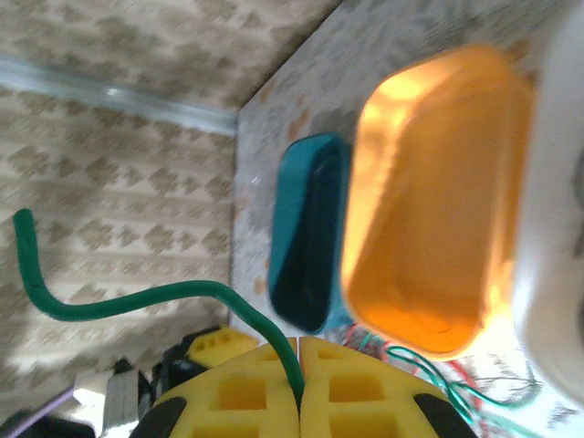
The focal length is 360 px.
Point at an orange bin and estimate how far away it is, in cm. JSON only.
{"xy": [441, 146], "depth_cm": 35.5}
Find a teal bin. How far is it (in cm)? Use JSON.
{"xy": [313, 178], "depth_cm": 54.0}
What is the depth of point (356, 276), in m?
0.38
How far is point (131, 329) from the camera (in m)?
0.78
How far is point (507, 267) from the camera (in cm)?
24.0
